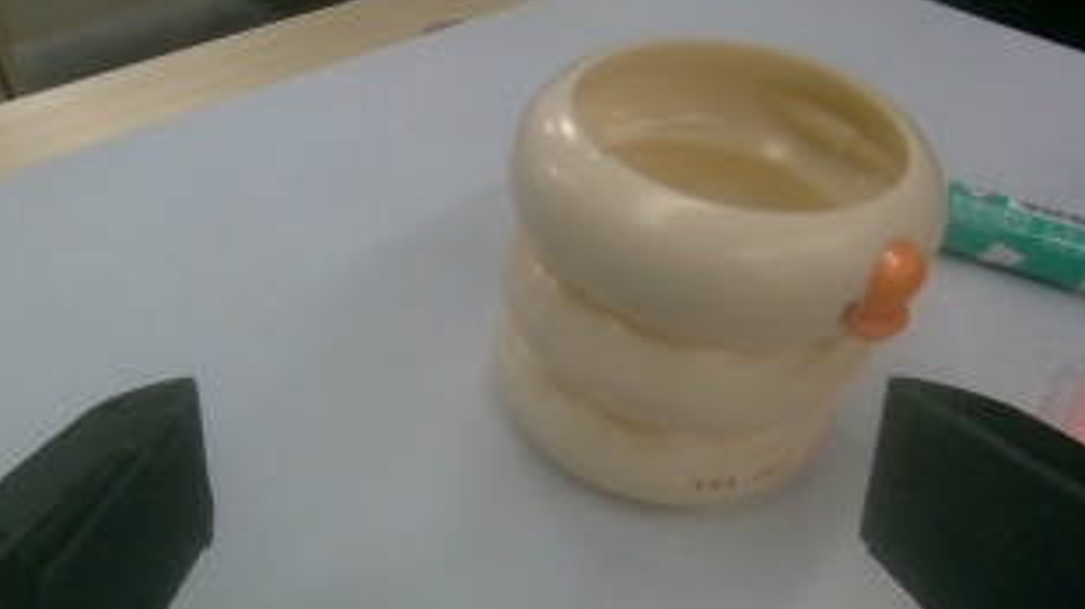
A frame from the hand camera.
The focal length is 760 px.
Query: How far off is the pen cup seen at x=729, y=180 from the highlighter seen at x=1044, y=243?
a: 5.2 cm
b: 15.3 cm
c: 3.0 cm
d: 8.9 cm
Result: b
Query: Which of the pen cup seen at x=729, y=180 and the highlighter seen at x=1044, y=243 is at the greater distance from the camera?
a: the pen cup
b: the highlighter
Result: b
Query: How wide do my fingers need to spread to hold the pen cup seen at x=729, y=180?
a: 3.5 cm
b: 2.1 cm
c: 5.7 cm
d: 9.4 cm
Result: d
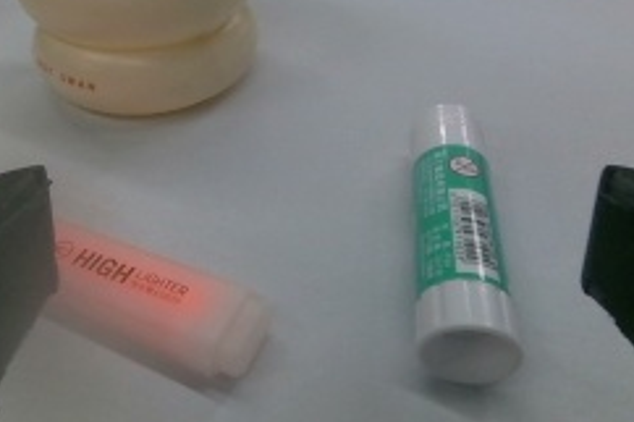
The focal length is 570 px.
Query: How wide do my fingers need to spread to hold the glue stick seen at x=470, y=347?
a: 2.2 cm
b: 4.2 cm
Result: a
